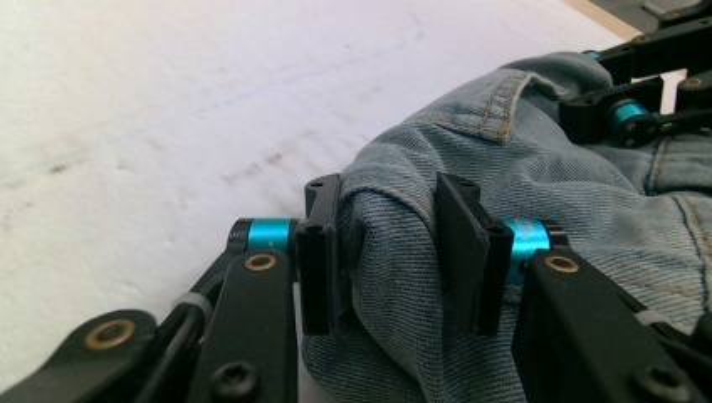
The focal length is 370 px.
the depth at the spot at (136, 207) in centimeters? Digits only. 12.6
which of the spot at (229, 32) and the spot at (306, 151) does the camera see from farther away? spot at (229, 32)
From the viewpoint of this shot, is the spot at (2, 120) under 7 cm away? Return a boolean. False
